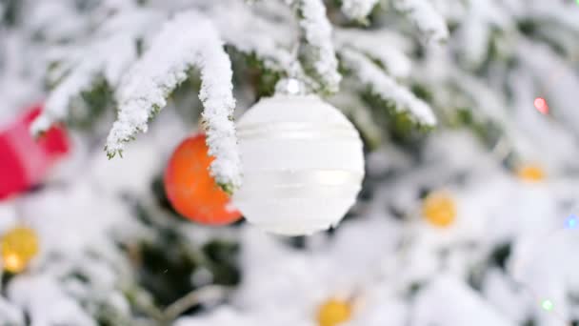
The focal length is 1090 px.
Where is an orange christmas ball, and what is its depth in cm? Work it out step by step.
Location: (196, 185)
Edge pixels: (178, 146), (215, 224)
Span in the image = sqrt((215 - 178)^2 + (224 - 146)^2) = 86 px
Physical span ≈ 5.7 cm
Distance = focal length * physical span / span in the image = 1090 * 5.7 / 86 = 72.2 cm
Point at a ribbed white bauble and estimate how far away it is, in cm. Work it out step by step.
Location: (297, 165)
Edge pixels: (297, 234), (298, 95)
Span in the image = sqrt((298 - 297)^2 + (234 - 95)^2) = 139 px
Physical span ≈ 8.1 cm
Distance = focal length * physical span / span in the image = 1090 * 8.1 / 139 = 63.5 cm
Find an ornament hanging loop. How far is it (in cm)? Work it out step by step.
Location: (291, 82)
Edge pixels: (286, 94), (300, 66)
Span in the image = sqrt((300 - 286)^2 + (94 - 66)^2) = 31 px
Physical span ≈ 2.0 cm
Distance = focal length * physical span / span in the image = 1090 * 2.0 / 31 = 70.3 cm
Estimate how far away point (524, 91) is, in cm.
97.0
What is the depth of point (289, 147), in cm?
63.0
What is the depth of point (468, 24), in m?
0.891
